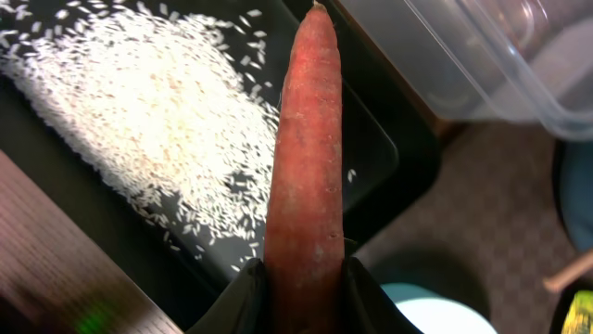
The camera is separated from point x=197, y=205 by 20.5 centimeters.
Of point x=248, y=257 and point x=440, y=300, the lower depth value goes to point x=440, y=300.
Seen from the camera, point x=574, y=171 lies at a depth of 21.1 centimeters.
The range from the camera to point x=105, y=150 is 19.6 centimeters.
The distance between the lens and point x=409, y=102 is 18.6 centimeters.
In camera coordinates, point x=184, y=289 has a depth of 20.1 centimeters.
